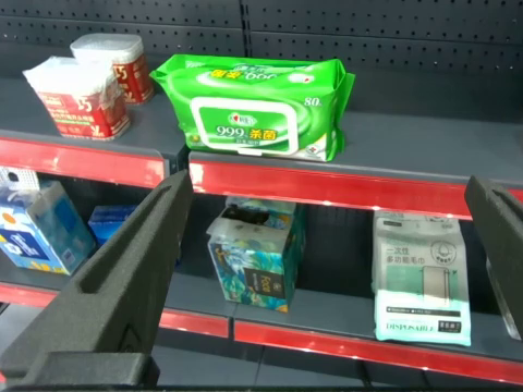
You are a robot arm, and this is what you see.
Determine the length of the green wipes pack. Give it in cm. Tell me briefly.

18.3 centimetres.

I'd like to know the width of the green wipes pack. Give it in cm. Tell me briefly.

10.4 centimetres, roughly.

